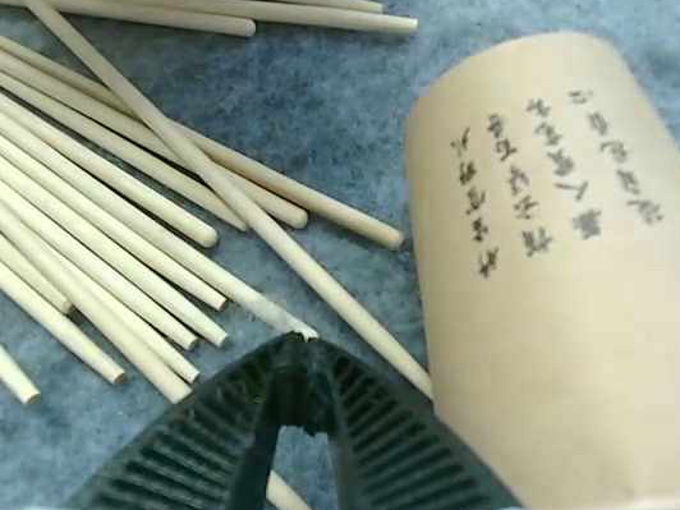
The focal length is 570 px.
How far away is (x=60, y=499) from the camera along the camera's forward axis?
148 millimetres

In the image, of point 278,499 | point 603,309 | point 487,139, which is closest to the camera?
point 603,309

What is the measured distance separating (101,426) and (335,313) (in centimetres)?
6.7

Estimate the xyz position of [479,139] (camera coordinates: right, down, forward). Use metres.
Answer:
(0.027, -0.022, 0.110)

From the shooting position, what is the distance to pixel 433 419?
9.7 cm

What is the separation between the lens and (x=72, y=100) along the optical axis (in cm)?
17.6

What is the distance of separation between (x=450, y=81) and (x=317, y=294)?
67 millimetres

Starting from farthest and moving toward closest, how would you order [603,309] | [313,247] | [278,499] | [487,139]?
[313,247]
[278,499]
[487,139]
[603,309]

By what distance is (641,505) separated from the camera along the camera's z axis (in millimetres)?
74

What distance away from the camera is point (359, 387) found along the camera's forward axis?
4.18 inches

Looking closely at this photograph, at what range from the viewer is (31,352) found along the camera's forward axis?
6.26 inches

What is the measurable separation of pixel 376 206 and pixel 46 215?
95 mm

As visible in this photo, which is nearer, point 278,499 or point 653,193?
point 653,193

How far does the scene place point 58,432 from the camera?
6.01 inches

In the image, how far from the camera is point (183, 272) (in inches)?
6.22

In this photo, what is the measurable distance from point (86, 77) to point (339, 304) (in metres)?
0.110

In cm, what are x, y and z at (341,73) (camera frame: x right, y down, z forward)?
(0.1, -5.6, 17.7)

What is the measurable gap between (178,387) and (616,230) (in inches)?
4.29

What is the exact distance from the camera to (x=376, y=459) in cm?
9.1

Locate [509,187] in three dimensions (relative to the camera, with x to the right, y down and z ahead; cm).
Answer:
(3.0, -1.2, 10.2)

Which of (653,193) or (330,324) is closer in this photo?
(653,193)

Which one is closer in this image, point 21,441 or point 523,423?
point 523,423

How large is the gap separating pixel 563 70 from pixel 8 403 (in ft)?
0.519
